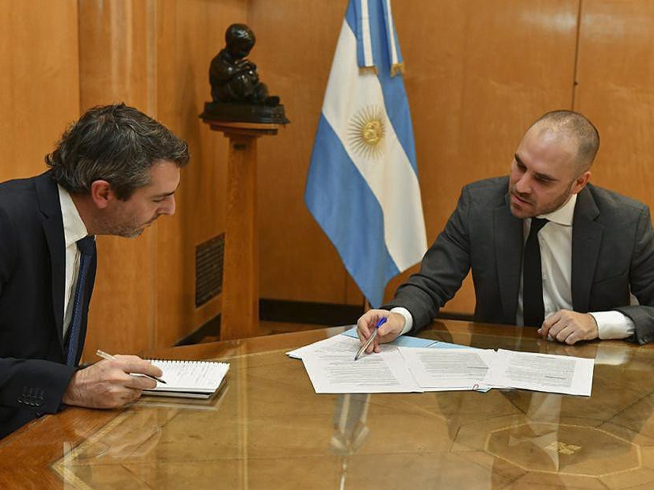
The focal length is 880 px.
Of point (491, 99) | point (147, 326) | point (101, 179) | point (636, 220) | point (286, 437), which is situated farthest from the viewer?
point (491, 99)

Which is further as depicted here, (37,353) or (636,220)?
(636,220)

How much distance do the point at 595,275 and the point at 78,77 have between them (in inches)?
82.6

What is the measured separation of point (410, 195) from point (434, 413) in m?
2.78

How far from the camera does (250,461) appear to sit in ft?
5.04

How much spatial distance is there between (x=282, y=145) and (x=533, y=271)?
2.53 meters

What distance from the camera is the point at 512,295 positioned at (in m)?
2.66

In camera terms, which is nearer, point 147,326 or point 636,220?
point 636,220

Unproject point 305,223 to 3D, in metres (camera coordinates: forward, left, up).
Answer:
(4.99, 0.12, 0.12)

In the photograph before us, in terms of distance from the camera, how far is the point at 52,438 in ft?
5.28

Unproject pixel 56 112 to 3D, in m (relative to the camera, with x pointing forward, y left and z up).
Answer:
(3.24, 0.99, 0.48)

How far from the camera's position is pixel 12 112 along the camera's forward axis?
292 centimetres

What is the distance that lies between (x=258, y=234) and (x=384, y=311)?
9.11 feet

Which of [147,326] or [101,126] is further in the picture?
[147,326]

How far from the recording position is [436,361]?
210 centimetres

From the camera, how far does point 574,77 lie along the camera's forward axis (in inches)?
180

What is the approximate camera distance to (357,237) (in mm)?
4404

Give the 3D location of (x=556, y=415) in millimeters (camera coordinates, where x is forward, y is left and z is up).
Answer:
(1789, -472, -350)

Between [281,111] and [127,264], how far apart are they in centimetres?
101

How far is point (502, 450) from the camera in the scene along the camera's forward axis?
1599mm

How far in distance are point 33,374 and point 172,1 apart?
8.32 ft

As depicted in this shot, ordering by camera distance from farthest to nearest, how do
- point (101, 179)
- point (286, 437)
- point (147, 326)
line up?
point (147, 326), point (101, 179), point (286, 437)

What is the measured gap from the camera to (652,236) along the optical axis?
2.60 m
